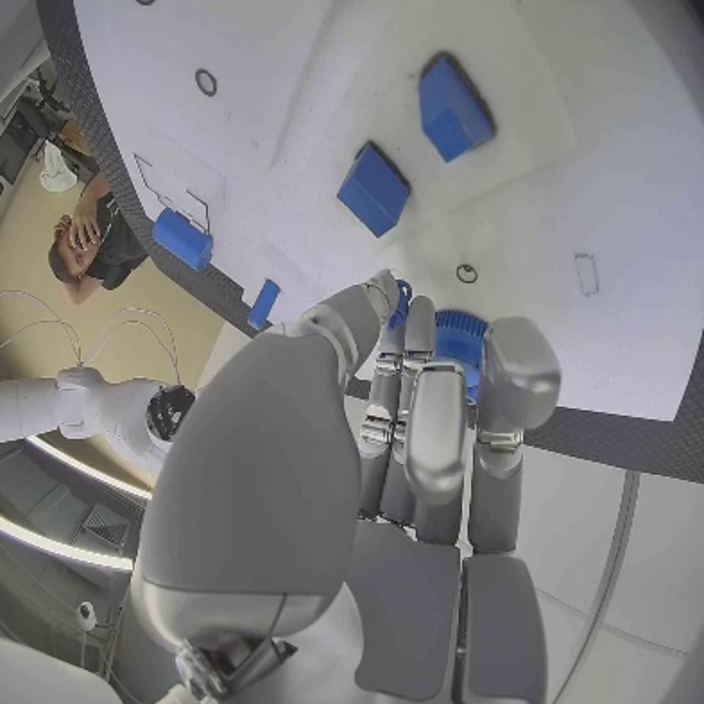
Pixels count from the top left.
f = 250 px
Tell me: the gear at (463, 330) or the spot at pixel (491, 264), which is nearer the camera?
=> the spot at pixel (491, 264)
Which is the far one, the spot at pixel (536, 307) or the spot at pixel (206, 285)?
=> the spot at pixel (206, 285)
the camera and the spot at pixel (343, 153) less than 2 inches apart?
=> nope
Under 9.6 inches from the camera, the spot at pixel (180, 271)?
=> nope
